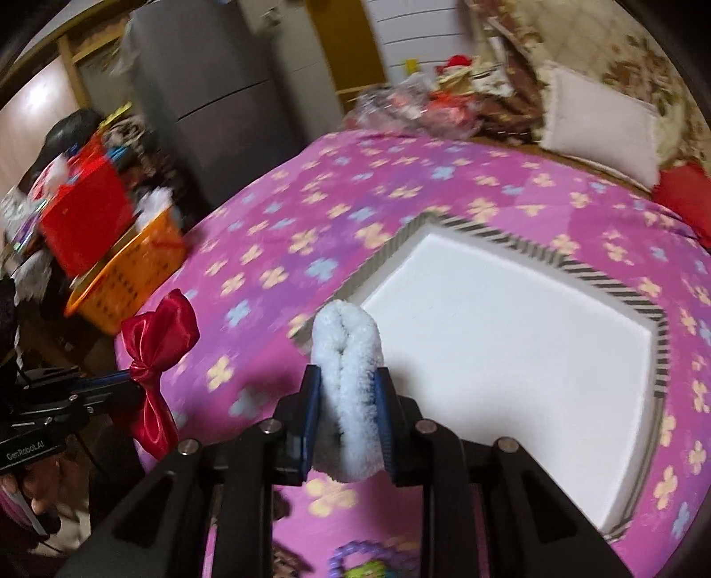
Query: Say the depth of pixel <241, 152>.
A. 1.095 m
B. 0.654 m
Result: A.
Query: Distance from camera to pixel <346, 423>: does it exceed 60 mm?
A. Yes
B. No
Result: A.
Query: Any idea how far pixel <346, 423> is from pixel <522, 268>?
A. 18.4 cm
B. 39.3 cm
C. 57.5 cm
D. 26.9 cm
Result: D.
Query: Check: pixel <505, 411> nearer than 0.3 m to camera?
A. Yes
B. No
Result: A.
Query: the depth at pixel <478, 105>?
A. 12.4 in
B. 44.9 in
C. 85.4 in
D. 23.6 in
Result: D.
